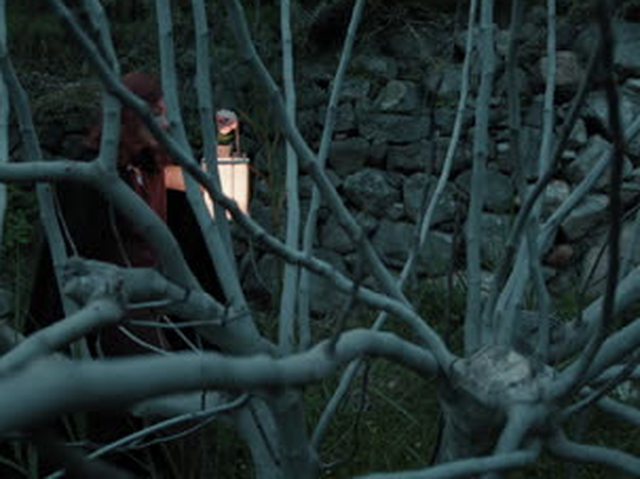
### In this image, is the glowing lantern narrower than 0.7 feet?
Yes

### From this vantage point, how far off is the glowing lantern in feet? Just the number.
10.7

